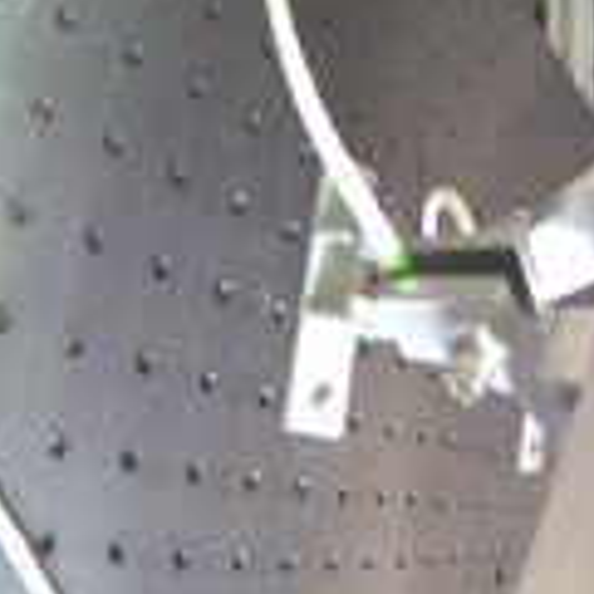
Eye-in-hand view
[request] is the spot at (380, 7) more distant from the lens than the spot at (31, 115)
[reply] Yep
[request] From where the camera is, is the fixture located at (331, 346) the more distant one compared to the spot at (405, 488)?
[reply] Nope
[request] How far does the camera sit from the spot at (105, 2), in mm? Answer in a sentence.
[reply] In camera coordinates, the spot at (105, 2) has a depth of 154 mm.
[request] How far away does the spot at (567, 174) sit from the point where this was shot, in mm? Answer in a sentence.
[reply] Relative to the camera, the spot at (567, 174) sits at a depth of 360 mm.
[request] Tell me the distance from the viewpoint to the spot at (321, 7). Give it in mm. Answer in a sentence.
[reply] The distance from the camera to the spot at (321, 7) is 210 mm.
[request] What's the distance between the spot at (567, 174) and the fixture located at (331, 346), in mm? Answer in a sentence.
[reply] The actual distance between the spot at (567, 174) and the fixture located at (331, 346) is close to 258 mm.
